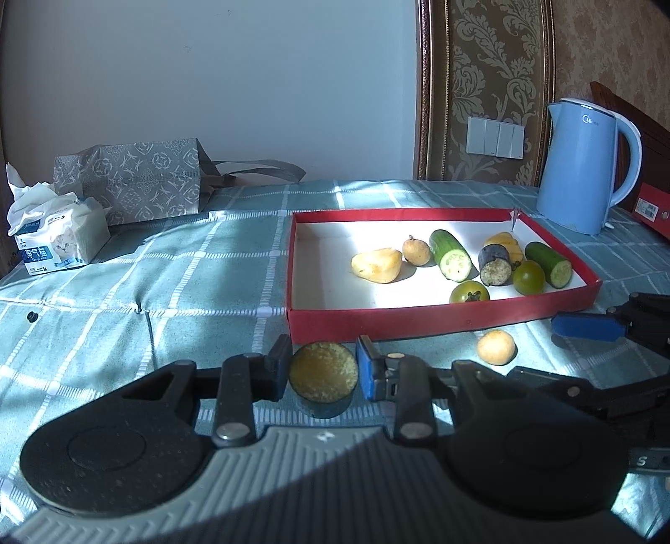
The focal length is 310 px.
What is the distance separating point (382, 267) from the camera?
28.2 cm

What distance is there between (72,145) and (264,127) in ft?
1.890

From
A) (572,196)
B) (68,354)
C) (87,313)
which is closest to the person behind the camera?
(68,354)

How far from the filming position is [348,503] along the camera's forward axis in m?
0.041

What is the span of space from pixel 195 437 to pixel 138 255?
372 millimetres

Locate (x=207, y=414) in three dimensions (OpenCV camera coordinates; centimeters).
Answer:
(-7.3, 9.3, 17.0)

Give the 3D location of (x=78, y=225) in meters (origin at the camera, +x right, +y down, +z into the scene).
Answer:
(-0.323, -0.053, 0.313)

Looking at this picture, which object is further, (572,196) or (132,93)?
(132,93)

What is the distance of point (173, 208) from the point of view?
42.4 centimetres

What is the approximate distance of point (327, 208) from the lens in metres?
0.465

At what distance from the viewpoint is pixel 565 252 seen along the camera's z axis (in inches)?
11.30

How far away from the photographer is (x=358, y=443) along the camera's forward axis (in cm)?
5.7

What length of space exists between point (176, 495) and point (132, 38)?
2.918 ft

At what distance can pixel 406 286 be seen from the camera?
0.289m

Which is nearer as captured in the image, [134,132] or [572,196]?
[572,196]

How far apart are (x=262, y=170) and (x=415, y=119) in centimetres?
35.6

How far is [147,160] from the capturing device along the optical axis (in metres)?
0.403
